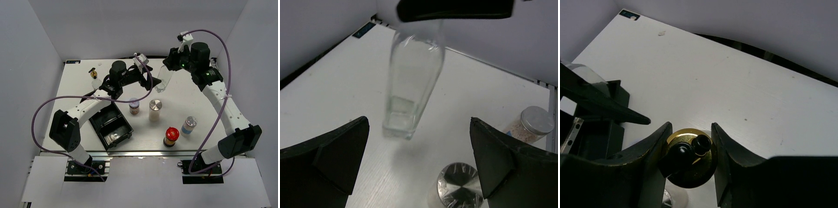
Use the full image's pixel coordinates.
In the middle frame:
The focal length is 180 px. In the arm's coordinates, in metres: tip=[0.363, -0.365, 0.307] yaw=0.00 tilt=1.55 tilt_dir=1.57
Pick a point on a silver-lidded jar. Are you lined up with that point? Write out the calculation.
Silver-lidded jar: pixel (461, 191)
Spot straight below the gripper: (409, 193)
Offset right in the image ≈ 0.068 m
Offset up in the image ≈ -0.024 m
Image right, in the arm's axes = (cos(yaw), sin(yaw)) = (cos(0.00), sin(0.00)) = (1.000, 0.000)
Image up, in the arm's axes = (-sin(yaw), cos(yaw)) = (0.000, 1.000)
Move = offset right · image right + offset up · image up = 0.068 · (1.000, 0.000) + (-0.024) · (0.000, 1.000) = (0.068, -0.024) m
New position = tip + move = (0.363, -0.365) + (0.068, -0.024) = (0.431, -0.389) m
Distance to move = √(0.068² + (-0.024)²) = 0.072 m
Lined up (within 0.02 m)? 0.072 ≥ 0.02, so no
